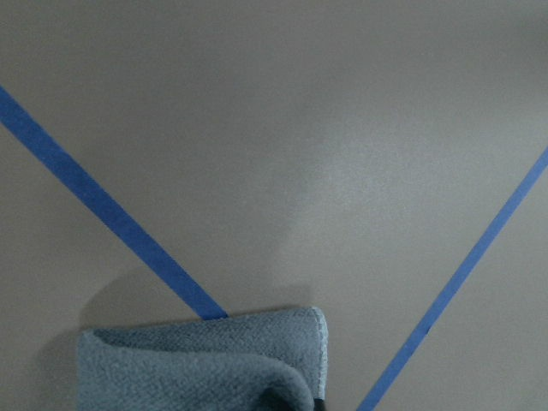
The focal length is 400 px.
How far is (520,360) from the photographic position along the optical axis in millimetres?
286

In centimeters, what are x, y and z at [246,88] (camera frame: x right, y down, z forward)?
(-1.4, -6.1, 20.5)

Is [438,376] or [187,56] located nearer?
[187,56]

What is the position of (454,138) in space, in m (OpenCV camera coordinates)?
(0.118, -0.045, 0.259)

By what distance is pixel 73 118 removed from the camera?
0.574 ft

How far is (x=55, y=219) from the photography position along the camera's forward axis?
6.79 inches

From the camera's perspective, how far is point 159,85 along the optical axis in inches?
7.43

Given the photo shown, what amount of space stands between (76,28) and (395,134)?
17.7 centimetres

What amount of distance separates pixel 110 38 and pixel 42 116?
4.7 cm

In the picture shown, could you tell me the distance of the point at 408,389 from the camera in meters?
0.25

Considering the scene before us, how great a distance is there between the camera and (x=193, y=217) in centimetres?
19.5

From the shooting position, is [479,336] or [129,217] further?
[479,336]

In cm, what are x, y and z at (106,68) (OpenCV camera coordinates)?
(-7.6, -6.3, 18.0)

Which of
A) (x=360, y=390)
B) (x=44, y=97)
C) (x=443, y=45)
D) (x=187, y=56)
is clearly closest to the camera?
(x=44, y=97)

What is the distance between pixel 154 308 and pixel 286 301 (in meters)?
0.07

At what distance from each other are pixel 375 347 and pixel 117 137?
184 millimetres

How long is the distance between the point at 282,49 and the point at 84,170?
0.387 ft

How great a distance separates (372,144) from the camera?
23.5 centimetres

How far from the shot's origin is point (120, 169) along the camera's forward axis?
183mm

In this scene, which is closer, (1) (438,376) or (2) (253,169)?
(2) (253,169)

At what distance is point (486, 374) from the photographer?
0.27 meters

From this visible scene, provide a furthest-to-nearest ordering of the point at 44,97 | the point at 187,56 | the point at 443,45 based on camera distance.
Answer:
the point at 443,45 > the point at 187,56 > the point at 44,97

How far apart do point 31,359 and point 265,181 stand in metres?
0.13
